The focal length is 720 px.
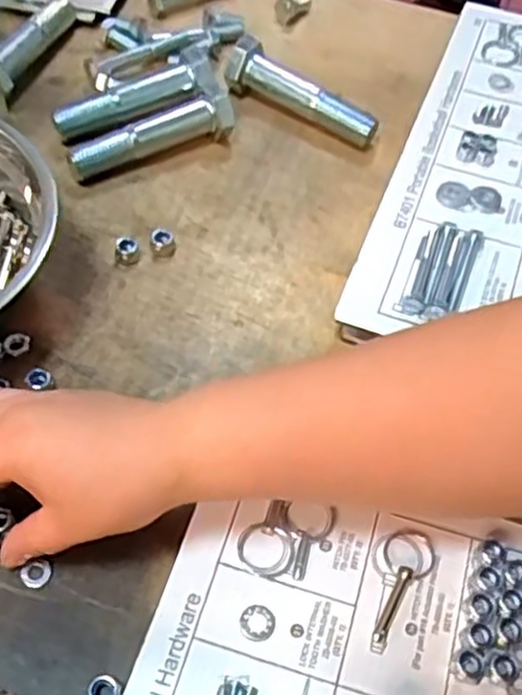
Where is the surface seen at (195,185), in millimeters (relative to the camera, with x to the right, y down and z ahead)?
(-50, -115, 559)

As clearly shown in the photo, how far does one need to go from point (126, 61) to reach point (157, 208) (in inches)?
6.46

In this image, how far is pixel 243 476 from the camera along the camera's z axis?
12.68 inches

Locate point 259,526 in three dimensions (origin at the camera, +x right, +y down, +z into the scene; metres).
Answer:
(-0.001, 0.099, 0.382)

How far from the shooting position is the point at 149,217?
53.6cm

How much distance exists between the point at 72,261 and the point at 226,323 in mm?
116

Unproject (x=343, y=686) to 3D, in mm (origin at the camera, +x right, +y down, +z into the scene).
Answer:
(41, 169, 335)

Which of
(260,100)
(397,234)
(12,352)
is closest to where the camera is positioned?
(12,352)

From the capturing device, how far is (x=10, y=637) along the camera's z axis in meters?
0.34

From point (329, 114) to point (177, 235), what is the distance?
0.17m

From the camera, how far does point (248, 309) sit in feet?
1.59

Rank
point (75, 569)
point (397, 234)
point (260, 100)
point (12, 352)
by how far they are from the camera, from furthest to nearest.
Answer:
1. point (260, 100)
2. point (397, 234)
3. point (12, 352)
4. point (75, 569)

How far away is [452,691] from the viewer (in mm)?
340

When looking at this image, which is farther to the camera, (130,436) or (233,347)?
(233,347)

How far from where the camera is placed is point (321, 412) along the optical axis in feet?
1.04

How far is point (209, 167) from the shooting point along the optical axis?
0.57 metres

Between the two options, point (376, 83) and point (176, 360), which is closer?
point (176, 360)

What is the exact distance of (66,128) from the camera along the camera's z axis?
0.57 meters

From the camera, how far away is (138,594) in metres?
0.36

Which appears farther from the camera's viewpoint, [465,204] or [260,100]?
[260,100]

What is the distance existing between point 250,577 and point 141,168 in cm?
32.6

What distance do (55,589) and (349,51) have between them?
0.53 m

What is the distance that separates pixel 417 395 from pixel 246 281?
214 millimetres
